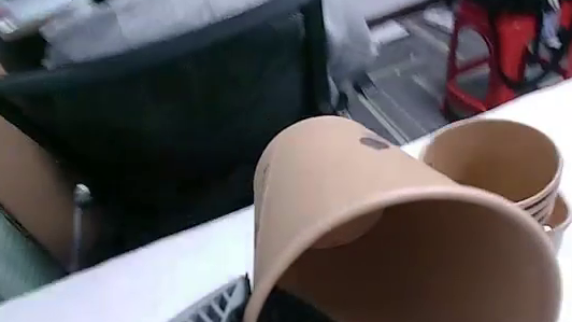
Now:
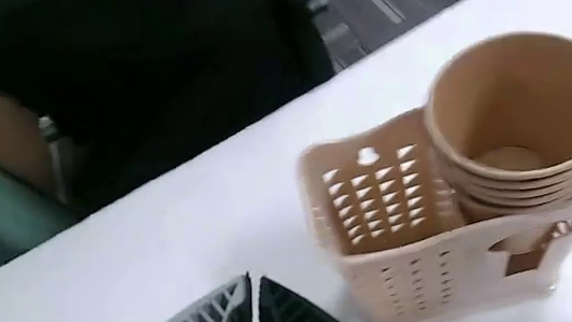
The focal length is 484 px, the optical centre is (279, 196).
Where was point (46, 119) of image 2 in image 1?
[83, 186]
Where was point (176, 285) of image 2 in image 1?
out of view
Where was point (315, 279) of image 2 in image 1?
out of view
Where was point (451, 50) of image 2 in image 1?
hidden
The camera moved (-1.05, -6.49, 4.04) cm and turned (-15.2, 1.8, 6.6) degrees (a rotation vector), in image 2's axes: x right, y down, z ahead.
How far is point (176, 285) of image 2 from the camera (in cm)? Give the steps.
In image 1: out of view, so can't triangulate
Estimated depth ≈ 44.0 cm
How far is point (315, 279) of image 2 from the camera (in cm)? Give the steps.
In image 1: out of view, so can't triangulate
Estimated depth ≈ 40.2 cm
